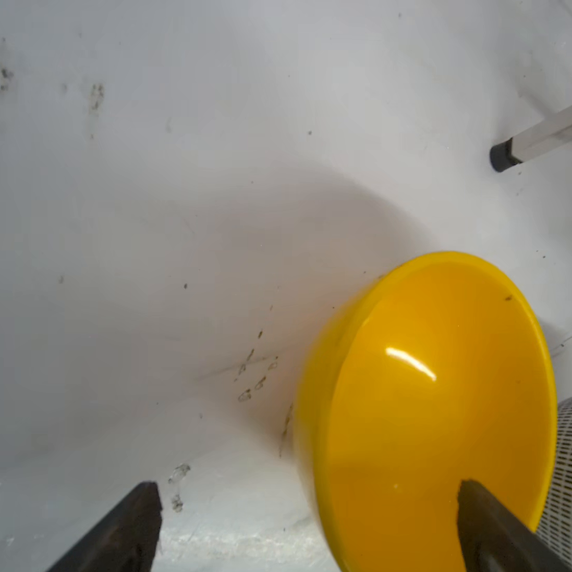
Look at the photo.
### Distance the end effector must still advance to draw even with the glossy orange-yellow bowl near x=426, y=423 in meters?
About 0.07 m

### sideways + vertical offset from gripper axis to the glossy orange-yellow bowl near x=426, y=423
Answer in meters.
Right 0.06 m / down 0.04 m

